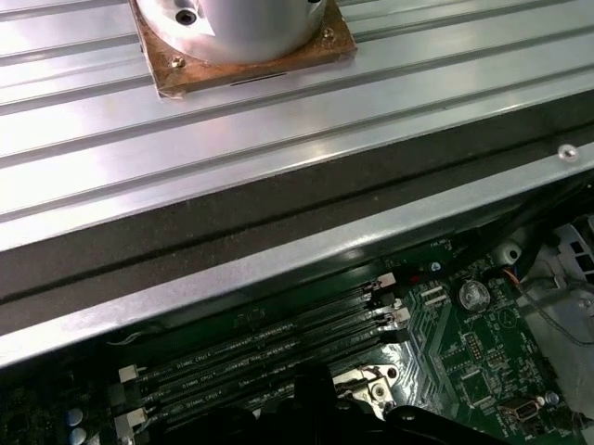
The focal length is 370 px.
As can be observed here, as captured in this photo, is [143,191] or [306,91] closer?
[143,191]

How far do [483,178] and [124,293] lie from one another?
0.07m

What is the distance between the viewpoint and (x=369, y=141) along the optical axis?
280 mm

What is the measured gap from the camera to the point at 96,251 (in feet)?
0.21

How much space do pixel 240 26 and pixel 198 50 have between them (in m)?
0.04

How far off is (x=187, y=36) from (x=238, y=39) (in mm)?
37

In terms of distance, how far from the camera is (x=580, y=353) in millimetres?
241

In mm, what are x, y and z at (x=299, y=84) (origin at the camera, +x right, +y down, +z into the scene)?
(1, -111, 284)

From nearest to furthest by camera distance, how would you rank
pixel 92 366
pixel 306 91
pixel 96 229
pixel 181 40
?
pixel 96 229, pixel 92 366, pixel 181 40, pixel 306 91

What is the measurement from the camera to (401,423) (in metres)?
0.10

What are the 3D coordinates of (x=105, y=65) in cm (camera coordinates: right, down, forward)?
(-14.2, -12.0, 26.8)

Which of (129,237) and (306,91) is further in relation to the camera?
(306,91)

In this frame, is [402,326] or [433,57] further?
[433,57]

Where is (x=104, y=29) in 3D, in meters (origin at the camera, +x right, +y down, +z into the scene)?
(-0.148, -0.152, 0.278)

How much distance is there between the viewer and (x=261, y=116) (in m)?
0.27

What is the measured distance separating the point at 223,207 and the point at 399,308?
0.16m

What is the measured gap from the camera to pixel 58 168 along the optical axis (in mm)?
242

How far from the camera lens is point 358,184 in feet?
0.24

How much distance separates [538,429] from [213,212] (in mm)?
241

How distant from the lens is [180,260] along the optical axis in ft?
0.21

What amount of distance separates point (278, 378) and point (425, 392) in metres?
0.09

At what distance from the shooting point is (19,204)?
0.23 metres

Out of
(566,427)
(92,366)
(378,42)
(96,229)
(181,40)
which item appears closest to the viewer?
(96,229)
